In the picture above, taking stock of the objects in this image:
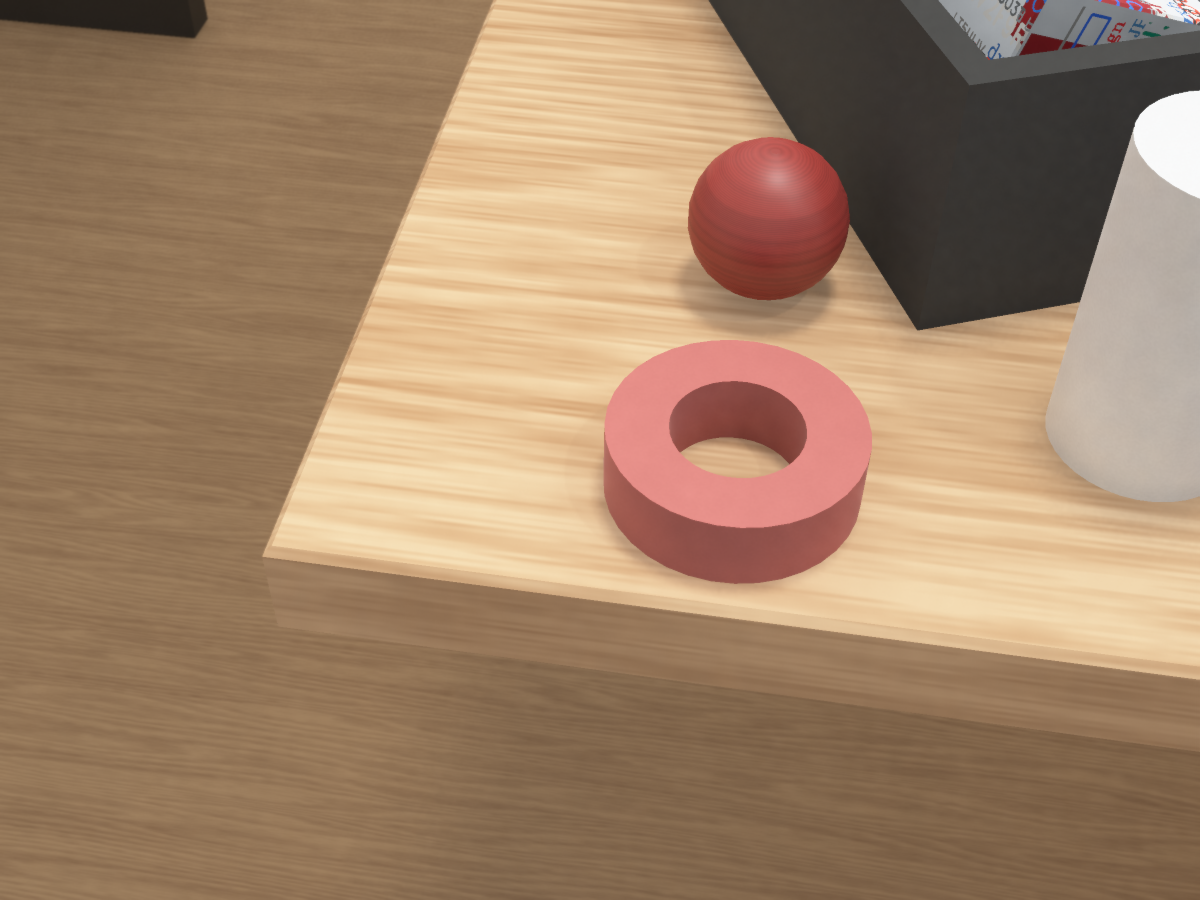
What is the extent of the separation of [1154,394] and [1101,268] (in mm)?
31

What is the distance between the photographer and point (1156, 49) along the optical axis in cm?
36.1

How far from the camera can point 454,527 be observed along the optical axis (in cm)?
35.1

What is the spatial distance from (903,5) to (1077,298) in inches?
3.74

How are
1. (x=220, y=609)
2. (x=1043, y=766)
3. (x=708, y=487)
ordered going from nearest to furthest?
1. (x=708, y=487)
2. (x=1043, y=766)
3. (x=220, y=609)

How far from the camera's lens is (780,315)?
406 millimetres

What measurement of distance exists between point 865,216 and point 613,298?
7.6 cm

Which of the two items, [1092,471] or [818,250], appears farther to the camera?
[818,250]

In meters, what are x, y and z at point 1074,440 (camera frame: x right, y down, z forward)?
(0.114, -0.002, 0.362)

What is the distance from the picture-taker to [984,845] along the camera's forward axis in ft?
3.31

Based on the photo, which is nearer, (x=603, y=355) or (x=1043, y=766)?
(x=603, y=355)

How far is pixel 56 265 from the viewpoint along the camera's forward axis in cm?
143.3

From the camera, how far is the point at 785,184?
38.0cm

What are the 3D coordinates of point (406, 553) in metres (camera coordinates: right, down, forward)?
(-0.044, 0.024, 0.346)

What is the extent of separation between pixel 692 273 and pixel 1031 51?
0.363 ft

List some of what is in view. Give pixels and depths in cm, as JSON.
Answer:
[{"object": "ball", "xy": [768, 218], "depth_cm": 38.0}]

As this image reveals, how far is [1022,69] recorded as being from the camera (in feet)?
1.16

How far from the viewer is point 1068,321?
0.41 meters
